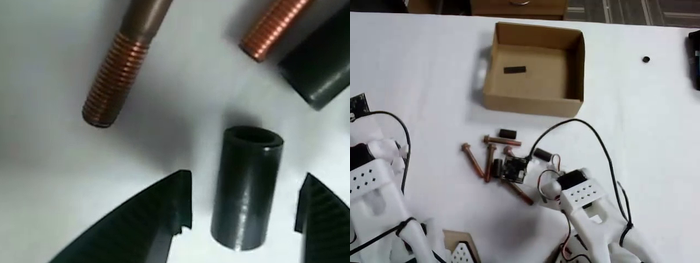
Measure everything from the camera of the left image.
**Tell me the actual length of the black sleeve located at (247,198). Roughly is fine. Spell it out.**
four centimetres

